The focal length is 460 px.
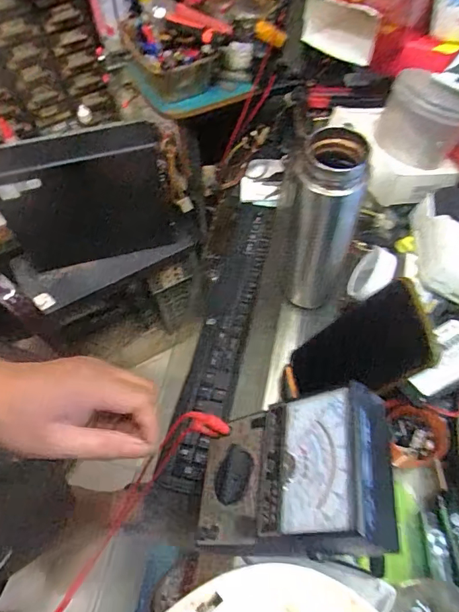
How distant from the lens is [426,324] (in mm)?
352

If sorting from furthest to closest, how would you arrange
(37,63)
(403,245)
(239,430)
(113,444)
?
(37,63) > (403,245) > (239,430) > (113,444)

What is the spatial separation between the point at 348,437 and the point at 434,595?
7.06 inches

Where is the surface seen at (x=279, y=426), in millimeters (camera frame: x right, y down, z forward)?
(41, 99, 374)

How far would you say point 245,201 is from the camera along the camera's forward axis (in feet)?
2.689

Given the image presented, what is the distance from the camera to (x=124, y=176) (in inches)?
35.61

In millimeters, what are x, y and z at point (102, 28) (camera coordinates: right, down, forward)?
(-230, -501, 826)

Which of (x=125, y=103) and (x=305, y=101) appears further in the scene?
(x=125, y=103)

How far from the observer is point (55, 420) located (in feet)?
1.073

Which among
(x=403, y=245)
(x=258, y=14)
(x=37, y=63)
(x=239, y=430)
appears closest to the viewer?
(x=239, y=430)

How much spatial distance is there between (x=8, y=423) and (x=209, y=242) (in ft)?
2.454

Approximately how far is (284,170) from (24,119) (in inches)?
22.25

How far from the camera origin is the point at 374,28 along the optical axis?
0.499 meters

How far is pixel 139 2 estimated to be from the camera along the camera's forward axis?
777 mm

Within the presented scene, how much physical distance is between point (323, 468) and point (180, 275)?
0.855 m

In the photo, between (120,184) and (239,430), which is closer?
(239,430)

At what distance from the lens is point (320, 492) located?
326 millimetres

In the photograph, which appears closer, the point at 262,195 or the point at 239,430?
the point at 239,430

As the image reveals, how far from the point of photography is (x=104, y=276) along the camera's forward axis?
1.029 metres

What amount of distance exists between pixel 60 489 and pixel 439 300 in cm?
83.1

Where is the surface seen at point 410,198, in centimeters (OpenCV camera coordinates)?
(19.9, -11.8, 50.3)

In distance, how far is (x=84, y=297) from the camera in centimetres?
102.0

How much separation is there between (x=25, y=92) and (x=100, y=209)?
0.268 m
